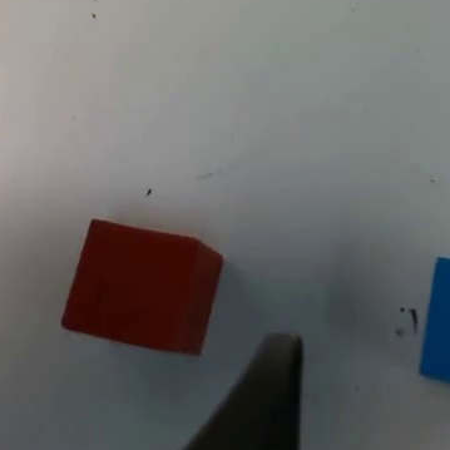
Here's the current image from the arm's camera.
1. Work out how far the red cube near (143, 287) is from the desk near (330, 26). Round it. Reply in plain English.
Roughly 7 in.
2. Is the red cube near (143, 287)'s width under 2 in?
Nope.
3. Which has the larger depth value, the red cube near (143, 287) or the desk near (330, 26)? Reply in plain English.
The desk is further.
